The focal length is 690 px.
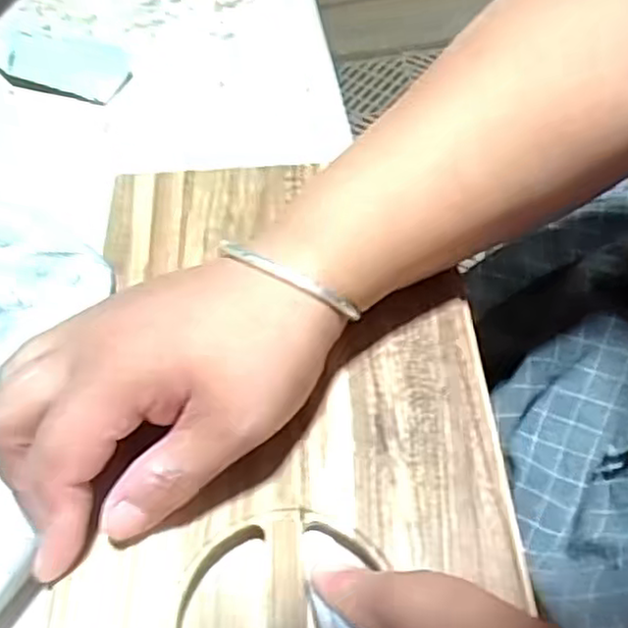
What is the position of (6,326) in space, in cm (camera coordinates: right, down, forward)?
(-12.4, 0.5, 27.7)

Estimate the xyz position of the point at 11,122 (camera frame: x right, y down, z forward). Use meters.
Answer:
(-0.179, -0.113, 0.413)

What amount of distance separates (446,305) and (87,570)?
0.170m

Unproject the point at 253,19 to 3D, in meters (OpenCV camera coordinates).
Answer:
(-0.039, -0.189, 0.456)

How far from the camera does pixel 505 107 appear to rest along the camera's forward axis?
0.825ft

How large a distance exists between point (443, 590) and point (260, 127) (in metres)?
0.294

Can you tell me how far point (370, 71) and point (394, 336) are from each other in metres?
1.518

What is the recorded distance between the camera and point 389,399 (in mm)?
263

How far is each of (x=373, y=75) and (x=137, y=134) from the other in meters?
1.388

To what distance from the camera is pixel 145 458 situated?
0.219m

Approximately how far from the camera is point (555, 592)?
318 mm

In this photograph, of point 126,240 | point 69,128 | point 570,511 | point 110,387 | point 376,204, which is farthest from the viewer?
point 69,128

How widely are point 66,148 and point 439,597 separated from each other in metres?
0.325

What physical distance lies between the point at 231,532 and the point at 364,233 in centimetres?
11.2

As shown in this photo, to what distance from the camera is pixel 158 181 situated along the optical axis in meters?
0.342

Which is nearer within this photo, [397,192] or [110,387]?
[110,387]

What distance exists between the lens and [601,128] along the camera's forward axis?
10.19 inches

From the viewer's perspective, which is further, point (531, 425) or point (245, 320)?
point (531, 425)

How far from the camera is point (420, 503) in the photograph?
24.0cm

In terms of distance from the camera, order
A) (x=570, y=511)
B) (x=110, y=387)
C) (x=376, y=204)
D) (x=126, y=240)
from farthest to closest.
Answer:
(x=570, y=511), (x=126, y=240), (x=376, y=204), (x=110, y=387)

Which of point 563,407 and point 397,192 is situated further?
point 563,407

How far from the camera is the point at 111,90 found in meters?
0.414

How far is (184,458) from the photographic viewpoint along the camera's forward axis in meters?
0.213
